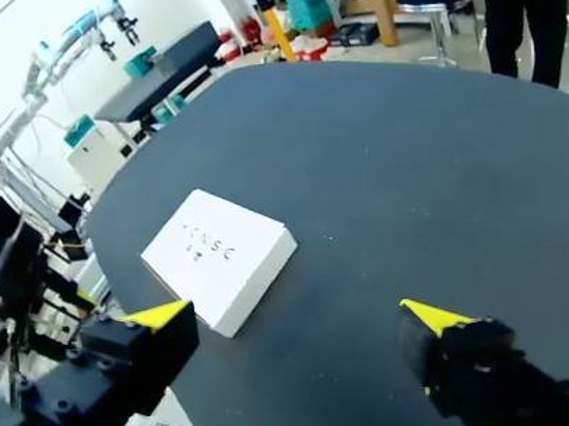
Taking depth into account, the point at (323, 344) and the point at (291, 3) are 289 cm apart.
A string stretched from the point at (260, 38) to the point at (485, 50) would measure 264 cm.
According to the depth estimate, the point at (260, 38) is 319 cm from the camera.
